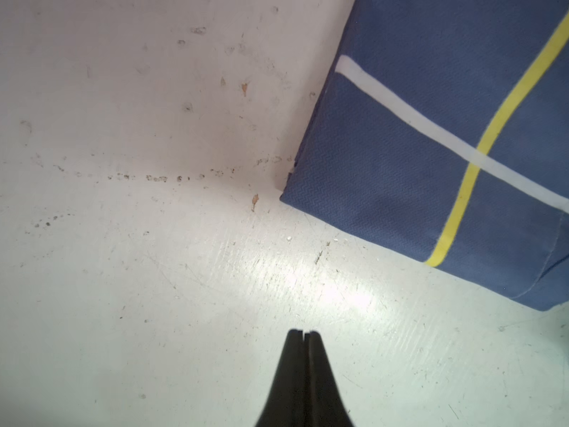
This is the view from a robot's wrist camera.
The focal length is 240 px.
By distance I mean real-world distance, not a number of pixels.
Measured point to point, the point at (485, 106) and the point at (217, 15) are 162 millimeters apart.
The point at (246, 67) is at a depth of 137 millimeters.
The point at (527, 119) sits 134 millimeters from the camera.
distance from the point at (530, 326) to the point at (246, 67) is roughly 276 millimeters
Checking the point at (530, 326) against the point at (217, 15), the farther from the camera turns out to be the point at (530, 326).
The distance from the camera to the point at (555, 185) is 145 millimeters.
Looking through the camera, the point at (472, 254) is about 152 millimeters away.
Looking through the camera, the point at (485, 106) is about 134 millimeters away.
